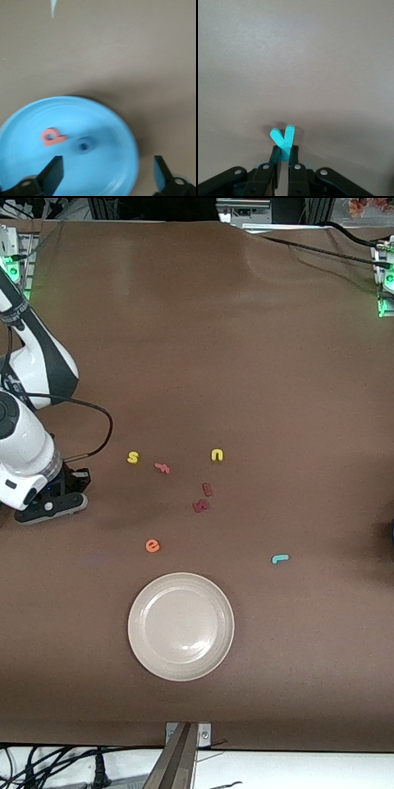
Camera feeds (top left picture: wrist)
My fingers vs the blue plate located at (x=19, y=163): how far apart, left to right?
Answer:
Left 134 millimetres
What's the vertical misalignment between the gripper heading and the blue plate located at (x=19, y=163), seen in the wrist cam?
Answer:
Down 36 millimetres
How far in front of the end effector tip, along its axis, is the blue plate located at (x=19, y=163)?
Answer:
61 millimetres
